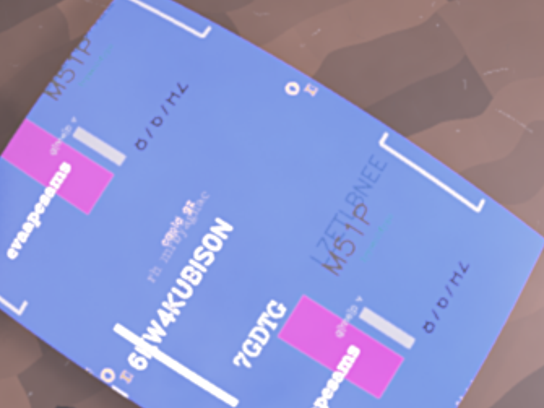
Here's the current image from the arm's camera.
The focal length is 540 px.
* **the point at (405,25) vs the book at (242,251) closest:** The book at (242,251)
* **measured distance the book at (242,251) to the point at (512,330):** 13.5 centimetres
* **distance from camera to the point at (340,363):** 21.4 centimetres
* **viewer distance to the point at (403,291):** 22.1 centimetres
